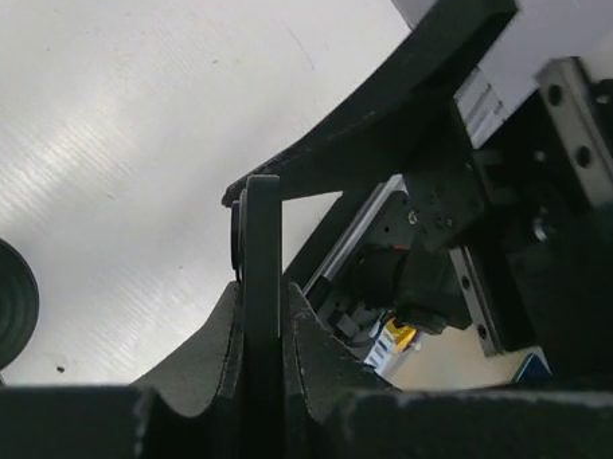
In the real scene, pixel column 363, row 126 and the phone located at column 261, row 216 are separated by 87 mm, point to point.
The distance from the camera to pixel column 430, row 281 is 443 mm.
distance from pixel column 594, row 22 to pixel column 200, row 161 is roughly 420 mm
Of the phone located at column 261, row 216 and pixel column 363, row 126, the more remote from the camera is pixel column 363, row 126.
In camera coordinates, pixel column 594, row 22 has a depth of 546 mm.
